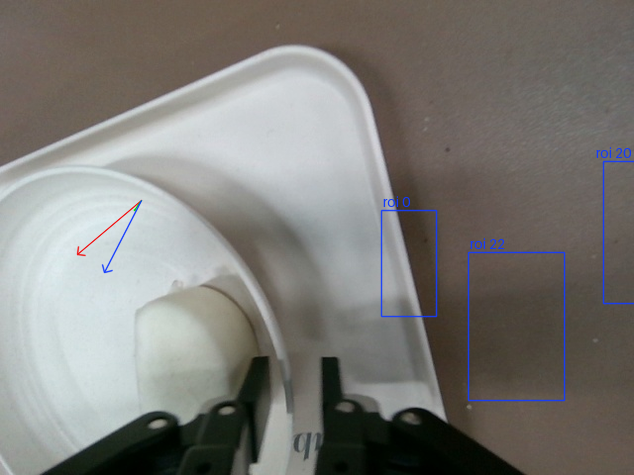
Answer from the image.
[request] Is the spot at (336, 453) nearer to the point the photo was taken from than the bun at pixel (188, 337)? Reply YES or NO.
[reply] YES.
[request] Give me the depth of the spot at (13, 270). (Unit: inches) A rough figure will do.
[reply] ~8 in.
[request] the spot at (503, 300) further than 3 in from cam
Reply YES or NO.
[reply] YES.
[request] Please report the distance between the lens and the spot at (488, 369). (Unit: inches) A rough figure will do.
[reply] ~6 in.
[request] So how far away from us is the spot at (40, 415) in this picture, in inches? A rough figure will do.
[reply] ~8 in.
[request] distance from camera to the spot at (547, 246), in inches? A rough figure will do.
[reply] ~6 in.
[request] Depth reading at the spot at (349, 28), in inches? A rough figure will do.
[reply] ~6 in.
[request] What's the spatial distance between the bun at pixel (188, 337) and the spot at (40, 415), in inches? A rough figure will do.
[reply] ~5 in.
